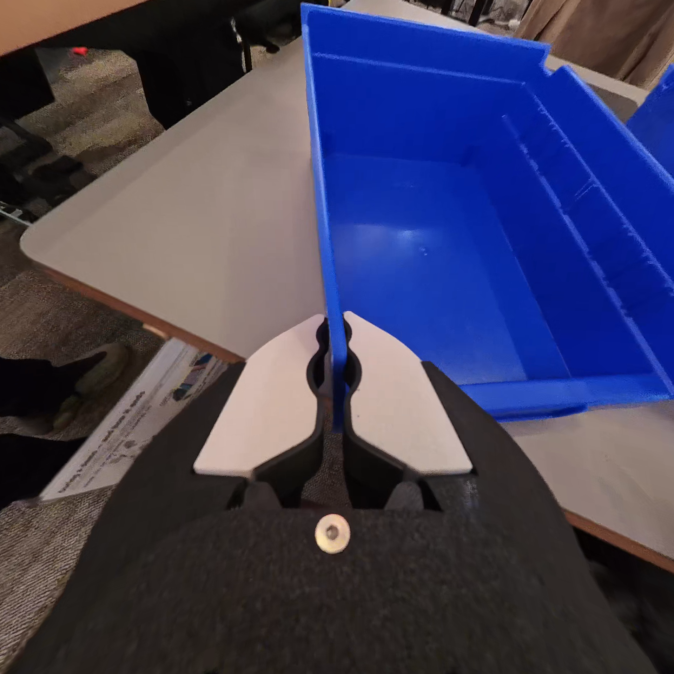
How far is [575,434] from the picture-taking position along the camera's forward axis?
0.199 m

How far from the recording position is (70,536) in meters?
0.690

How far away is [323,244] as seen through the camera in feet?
0.416

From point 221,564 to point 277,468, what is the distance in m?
0.021

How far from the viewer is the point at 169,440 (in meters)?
0.069

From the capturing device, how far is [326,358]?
0.193 metres

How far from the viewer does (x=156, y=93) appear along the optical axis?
1.038 m

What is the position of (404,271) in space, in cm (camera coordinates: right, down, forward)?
(5.8, -5.6, 24.3)

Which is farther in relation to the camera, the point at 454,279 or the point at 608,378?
the point at 454,279

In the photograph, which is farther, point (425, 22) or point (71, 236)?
point (425, 22)

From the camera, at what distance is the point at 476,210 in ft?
0.940

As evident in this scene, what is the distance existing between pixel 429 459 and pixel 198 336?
175 mm

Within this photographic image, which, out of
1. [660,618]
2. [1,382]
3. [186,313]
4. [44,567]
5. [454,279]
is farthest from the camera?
[44,567]

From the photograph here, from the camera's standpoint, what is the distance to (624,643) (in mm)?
41

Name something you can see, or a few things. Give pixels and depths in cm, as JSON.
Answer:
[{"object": "grey table", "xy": [182, 237], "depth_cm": 22.7}, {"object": "empty blue bin", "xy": [437, 237], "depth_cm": 26.5}]

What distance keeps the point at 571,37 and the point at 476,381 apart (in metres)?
1.823

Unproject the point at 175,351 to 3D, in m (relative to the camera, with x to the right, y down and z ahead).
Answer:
(-0.184, 0.016, 0.322)

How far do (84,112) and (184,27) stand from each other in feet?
5.538
